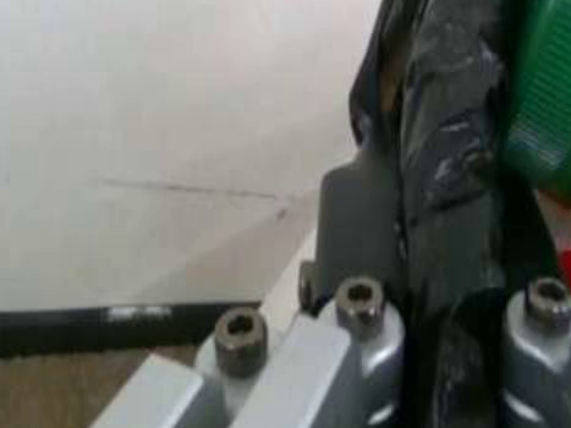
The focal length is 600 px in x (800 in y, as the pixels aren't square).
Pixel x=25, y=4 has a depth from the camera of 30 centimeters.
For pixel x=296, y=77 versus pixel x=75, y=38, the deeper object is pixel x=296, y=77.
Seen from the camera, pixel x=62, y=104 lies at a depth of 35 centimeters.
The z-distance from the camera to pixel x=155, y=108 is 37 centimeters.
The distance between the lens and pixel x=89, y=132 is 38 centimeters.
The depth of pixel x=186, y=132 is 40 centimeters.
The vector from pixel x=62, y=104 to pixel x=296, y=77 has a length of 14 centimeters.
